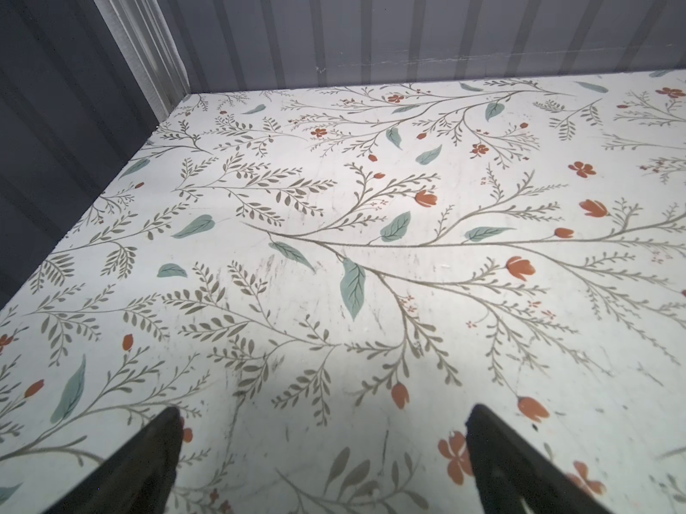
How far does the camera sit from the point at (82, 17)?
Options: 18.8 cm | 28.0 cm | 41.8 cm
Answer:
28.0 cm
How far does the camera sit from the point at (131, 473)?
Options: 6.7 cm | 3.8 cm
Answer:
6.7 cm
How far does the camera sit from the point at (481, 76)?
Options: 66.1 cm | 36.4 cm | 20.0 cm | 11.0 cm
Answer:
36.4 cm
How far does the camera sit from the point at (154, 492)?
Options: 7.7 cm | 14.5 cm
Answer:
7.7 cm
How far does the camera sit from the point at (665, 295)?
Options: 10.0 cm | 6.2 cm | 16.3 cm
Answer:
16.3 cm
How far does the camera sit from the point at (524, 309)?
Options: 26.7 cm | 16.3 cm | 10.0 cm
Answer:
16.3 cm
